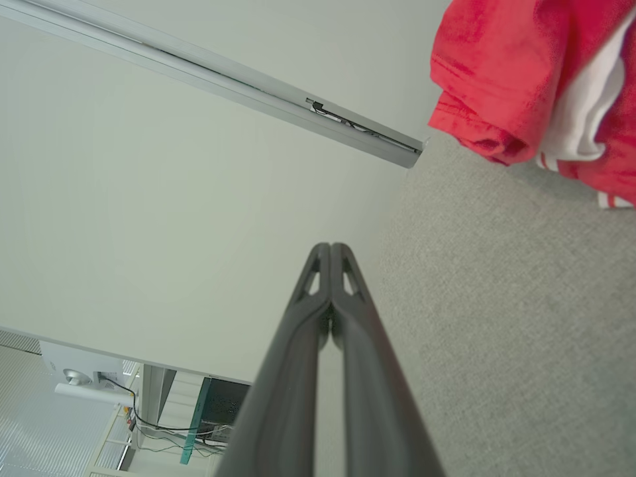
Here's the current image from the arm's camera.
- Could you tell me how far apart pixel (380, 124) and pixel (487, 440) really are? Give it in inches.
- 23.8 inches.
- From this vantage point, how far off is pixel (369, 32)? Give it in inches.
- 22.2 inches.
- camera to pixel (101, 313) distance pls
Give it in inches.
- 40.3 inches.
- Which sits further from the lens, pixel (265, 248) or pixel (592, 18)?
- Pixel (265, 248).
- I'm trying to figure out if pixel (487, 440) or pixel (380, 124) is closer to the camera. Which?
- Pixel (487, 440).
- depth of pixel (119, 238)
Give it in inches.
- 33.5 inches.
